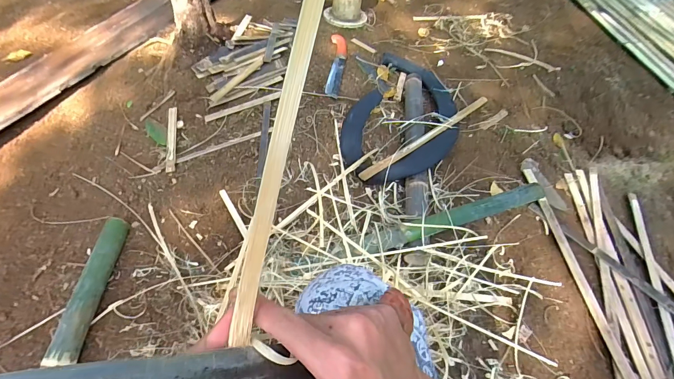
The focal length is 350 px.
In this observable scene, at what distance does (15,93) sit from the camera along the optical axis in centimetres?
119.8

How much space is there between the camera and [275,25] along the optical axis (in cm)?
134.8

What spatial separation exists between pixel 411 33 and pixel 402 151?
88.1 centimetres

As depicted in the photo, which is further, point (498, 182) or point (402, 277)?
point (498, 182)

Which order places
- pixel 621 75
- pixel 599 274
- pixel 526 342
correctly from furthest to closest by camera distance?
pixel 621 75, pixel 599 274, pixel 526 342

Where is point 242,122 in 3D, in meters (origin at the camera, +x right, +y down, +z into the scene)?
(-0.293, -0.208, 1.085)

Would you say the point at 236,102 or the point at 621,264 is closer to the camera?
the point at 621,264

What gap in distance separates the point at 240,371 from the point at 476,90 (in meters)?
1.37

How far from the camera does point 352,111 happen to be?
1159mm

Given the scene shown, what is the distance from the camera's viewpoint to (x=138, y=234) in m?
0.90

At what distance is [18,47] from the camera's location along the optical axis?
4.766 ft

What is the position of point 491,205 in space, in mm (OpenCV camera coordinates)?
(382, 39, 863)

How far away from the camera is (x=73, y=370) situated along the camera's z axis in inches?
6.22

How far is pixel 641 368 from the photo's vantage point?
74.2 centimetres

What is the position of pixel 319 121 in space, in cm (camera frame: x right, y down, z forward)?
(-5.6, -22.0, 113.0)

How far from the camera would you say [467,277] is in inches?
33.40

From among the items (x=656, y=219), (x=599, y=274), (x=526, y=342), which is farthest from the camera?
(x=656, y=219)

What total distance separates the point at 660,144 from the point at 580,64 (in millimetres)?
476

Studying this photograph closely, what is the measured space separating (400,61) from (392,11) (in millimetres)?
547

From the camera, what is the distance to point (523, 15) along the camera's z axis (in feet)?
5.93

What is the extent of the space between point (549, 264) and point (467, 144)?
0.45 meters

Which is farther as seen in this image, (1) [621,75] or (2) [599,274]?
(1) [621,75]

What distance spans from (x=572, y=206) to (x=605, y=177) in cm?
20.3
